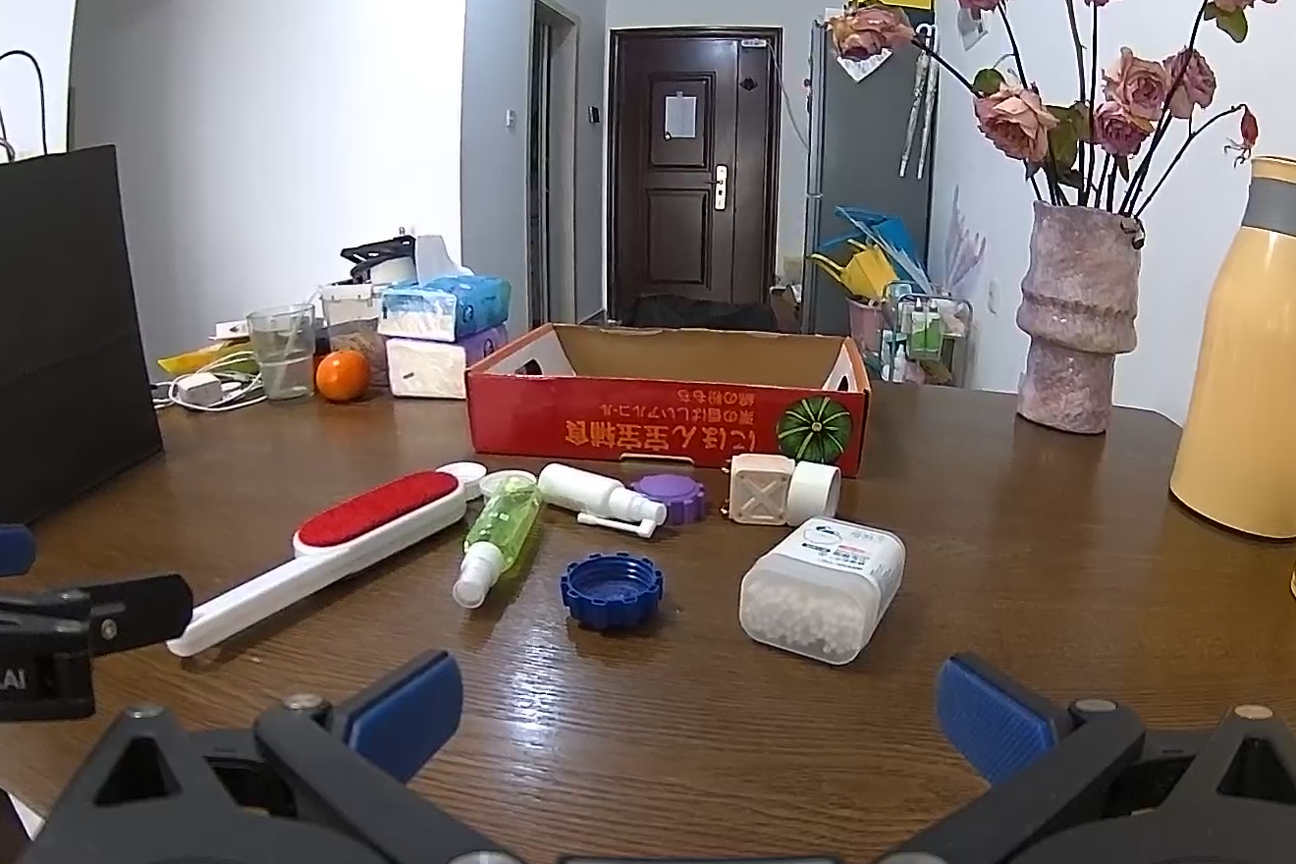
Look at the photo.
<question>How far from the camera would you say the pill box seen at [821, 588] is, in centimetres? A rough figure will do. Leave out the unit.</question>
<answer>35</answer>
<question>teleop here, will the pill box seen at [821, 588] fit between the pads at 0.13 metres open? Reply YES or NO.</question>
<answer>YES</answer>
